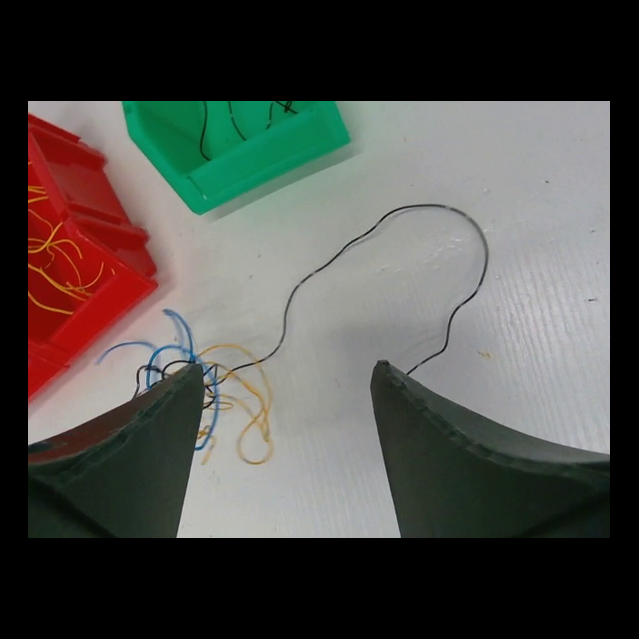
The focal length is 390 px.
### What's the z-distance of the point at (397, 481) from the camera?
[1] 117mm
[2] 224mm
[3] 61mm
1

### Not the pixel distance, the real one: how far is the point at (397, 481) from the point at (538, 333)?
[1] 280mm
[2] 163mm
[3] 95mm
2

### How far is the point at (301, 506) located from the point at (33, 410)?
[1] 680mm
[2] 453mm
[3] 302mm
3

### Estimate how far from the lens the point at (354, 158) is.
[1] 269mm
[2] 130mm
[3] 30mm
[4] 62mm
1

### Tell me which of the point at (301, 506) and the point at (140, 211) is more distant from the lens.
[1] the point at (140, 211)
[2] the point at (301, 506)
1

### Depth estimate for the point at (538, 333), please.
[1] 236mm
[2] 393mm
1

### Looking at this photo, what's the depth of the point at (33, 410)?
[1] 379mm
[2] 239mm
1

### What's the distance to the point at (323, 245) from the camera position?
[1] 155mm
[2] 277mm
2

